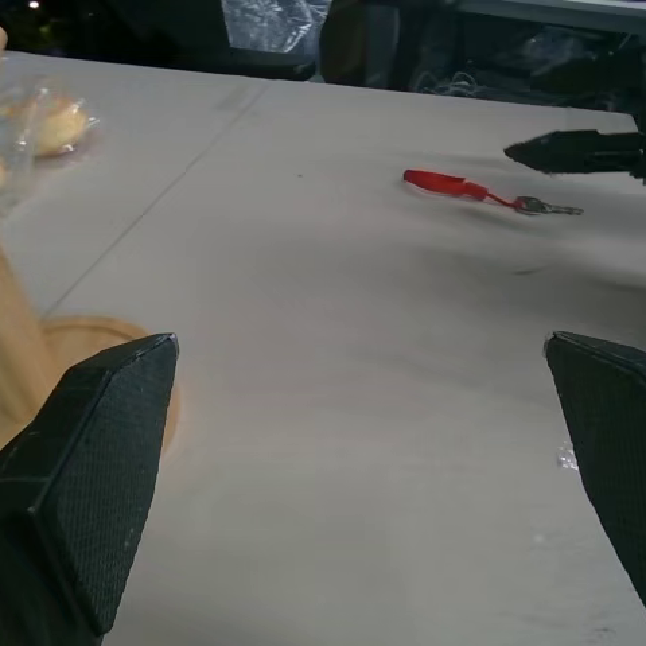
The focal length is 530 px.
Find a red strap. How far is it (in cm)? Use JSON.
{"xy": [444, 185], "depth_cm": 43.1}
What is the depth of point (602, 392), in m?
0.082
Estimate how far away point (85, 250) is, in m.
0.377
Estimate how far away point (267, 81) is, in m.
0.629
